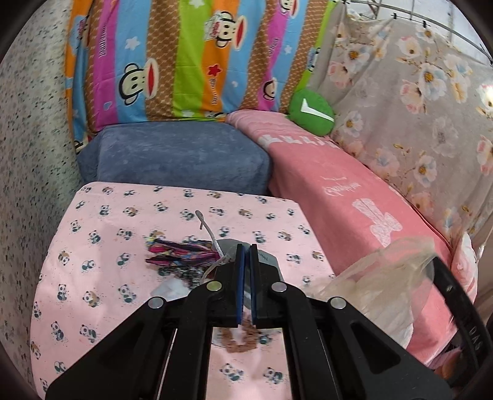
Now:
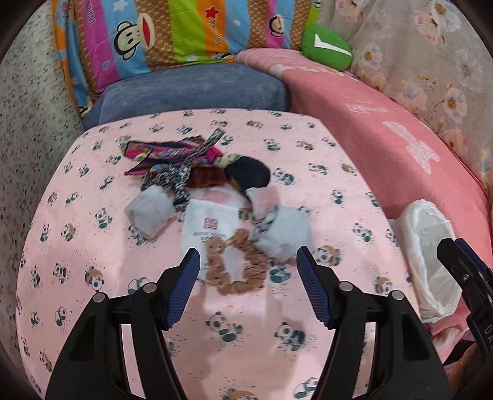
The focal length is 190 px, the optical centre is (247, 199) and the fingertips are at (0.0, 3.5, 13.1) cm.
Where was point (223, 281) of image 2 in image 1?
[231, 345]
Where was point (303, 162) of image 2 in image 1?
[282, 253]
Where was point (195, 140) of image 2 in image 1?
[206, 244]
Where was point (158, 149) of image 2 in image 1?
[179, 251]
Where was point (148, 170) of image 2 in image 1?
[168, 264]
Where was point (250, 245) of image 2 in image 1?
[248, 323]
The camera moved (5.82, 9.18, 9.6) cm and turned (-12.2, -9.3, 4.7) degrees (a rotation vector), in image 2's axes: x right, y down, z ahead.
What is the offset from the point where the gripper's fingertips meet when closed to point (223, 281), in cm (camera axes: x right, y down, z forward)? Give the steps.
Same point in image 1: (231, 345)
Lens distortion: noticeable, but triangulation still works here
Without the rotation = (231, 345) rotated by (12.2, 9.3, -4.7) degrees = (271, 289)
Shift in x = 271 - 223 = 48 px
Pixels from centre = 271 - 247 = 24 px
Depth = (focal length · move right - pixels from centre · move ahead) / shift = (190 · 5.82 - 24 · 9.6) / 48 = (1105.8 - 230.4) / 48 = 875.4 / 48 = 18.2 cm
Right of the camera ≈ -2.4 cm
Down from the camera ≈ 8.4 cm
Offset = (right, down, depth) - fingertips = (-2.4, 8.4, 18.2) - (0.0, 3.5, 13.1) = (-2.4, 4.9, 5.1) cm
Would closing now pinch that exact spot? no
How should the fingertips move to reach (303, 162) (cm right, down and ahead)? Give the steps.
Same point in image 1: (282, 253)
Lens distortion: too large to triangulate
Depth ≈ 32.9 cm
Right of the camera ≈ 10.1 cm
Down from the camera ≈ -6.8 cm
Offset = (right, down, depth) - fingertips = (10.1, -6.8, 32.9) - (0.0, 3.5, 13.1) = (10.1, -10.3, 19.8) cm
Would closing now pinch that exact spot? no
